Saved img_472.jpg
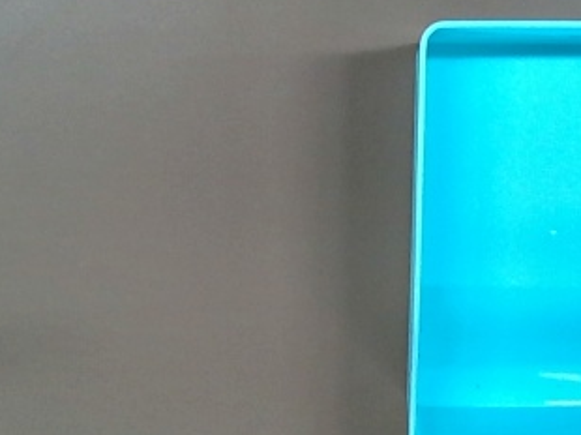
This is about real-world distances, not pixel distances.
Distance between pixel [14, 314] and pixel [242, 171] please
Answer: about 8.9 inches
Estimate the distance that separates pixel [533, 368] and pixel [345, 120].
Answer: about 10.1 inches
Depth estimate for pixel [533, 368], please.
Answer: about 23.2 inches
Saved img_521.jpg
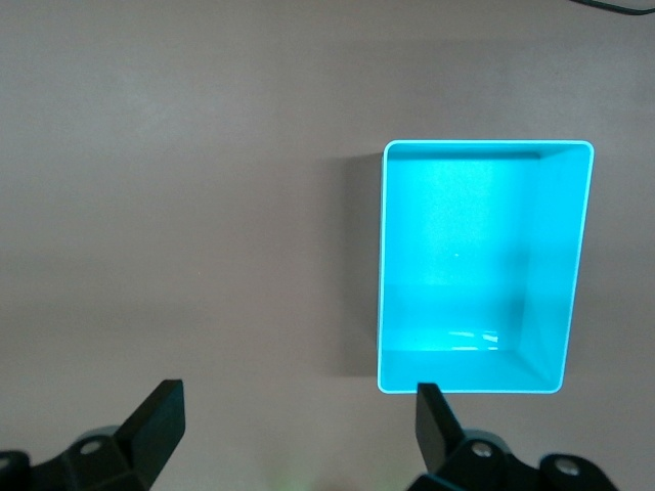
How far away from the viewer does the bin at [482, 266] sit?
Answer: about 22.8 inches
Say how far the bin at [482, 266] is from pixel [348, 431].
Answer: about 13.2 inches
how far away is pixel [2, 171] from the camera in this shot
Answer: about 22.2 inches
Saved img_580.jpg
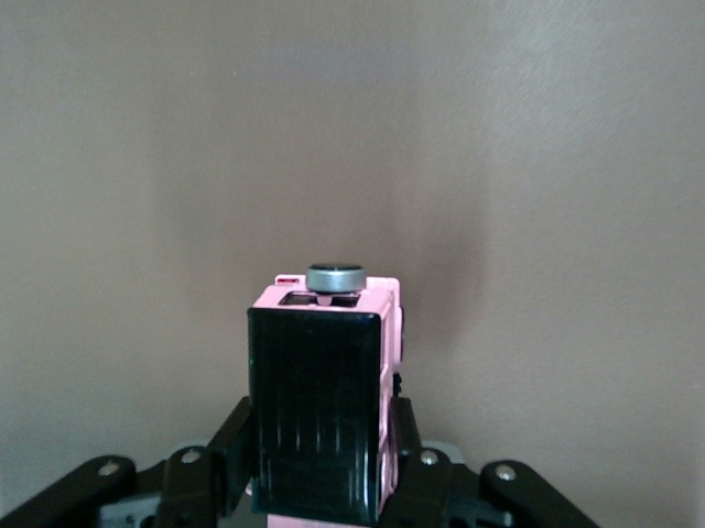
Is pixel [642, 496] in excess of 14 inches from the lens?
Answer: no
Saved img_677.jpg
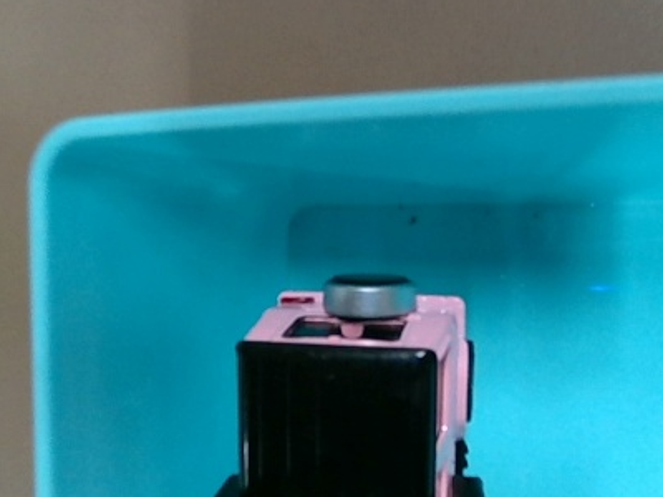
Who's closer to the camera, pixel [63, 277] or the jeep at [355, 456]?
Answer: the jeep at [355, 456]
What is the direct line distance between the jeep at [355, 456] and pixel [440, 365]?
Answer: about 1.0 inches
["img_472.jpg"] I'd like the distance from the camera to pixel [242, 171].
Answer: about 22.5 inches
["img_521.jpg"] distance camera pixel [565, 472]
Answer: about 3.7 inches
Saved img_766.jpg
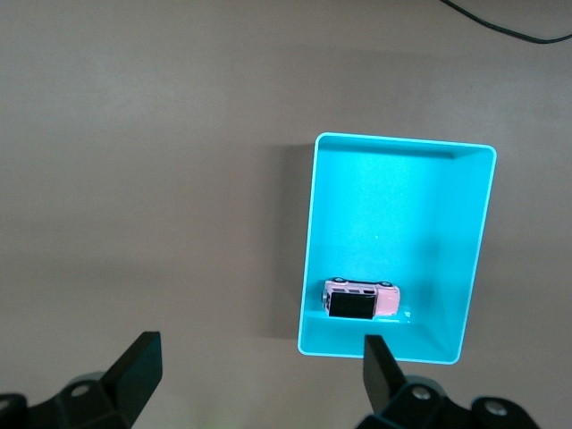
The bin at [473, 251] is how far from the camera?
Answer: about 19.2 inches
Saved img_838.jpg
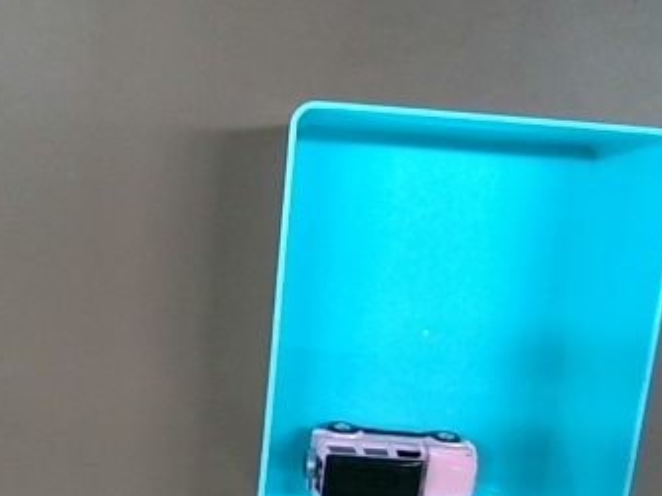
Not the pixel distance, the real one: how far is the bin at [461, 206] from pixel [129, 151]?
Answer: about 9.7 inches
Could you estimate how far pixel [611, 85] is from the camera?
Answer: about 22.9 inches
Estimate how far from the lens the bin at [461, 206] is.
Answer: about 22.8 inches
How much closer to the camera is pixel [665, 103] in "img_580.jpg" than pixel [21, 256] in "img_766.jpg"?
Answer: 16.5 inches
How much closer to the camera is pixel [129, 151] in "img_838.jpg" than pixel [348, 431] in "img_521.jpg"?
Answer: 3.5 inches
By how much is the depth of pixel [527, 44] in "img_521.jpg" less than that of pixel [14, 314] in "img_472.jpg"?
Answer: 3.4 inches
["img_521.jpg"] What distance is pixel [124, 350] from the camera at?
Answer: about 24.1 inches
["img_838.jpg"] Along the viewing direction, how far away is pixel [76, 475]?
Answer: about 22.3 inches
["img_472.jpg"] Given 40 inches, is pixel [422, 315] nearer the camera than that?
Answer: yes
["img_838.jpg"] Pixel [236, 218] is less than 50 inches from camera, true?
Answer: yes
